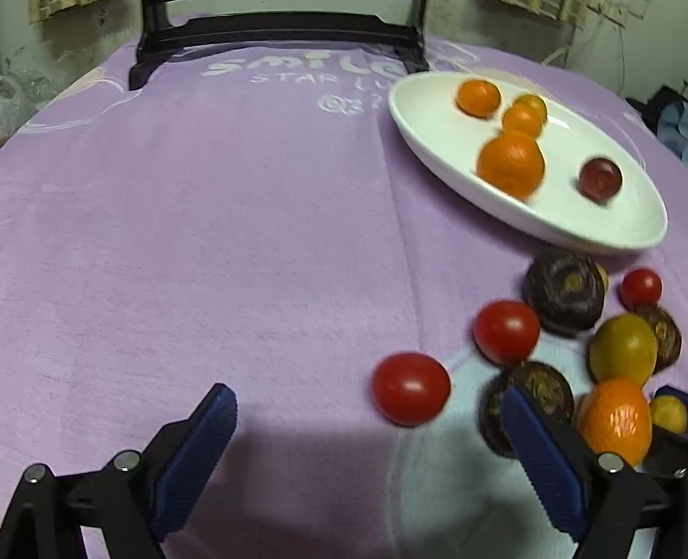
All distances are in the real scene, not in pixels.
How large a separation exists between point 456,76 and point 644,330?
11.61 inches

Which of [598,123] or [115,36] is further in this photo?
[115,36]

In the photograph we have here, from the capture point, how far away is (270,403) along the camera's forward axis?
0.136m

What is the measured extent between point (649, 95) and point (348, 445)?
1.598 metres

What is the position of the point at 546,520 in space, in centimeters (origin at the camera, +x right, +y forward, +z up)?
(8.1, 10.8, -9.9)

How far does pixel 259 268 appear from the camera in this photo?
177 millimetres

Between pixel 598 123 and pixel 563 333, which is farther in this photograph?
pixel 598 123

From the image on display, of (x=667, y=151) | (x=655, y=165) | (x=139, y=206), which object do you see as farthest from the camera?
(x=667, y=151)

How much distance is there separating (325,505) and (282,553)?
25mm

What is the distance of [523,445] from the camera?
0.292 ft

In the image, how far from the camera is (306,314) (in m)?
0.163

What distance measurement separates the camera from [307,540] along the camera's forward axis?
0.341ft

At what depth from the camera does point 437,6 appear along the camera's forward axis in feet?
2.666

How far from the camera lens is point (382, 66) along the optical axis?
380mm

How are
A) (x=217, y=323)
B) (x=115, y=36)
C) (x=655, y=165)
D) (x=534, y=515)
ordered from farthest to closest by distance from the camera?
(x=115, y=36) → (x=655, y=165) → (x=217, y=323) → (x=534, y=515)

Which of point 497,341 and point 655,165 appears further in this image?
point 655,165

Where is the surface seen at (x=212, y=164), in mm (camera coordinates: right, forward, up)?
(-89, 227, 77)

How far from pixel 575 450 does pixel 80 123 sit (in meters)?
0.414

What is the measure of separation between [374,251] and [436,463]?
0.109 meters

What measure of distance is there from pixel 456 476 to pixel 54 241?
0.251 metres

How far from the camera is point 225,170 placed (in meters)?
0.224

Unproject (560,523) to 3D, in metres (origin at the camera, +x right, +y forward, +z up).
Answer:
(0.050, 0.060, -0.058)

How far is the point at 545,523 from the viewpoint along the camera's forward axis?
0.107 m
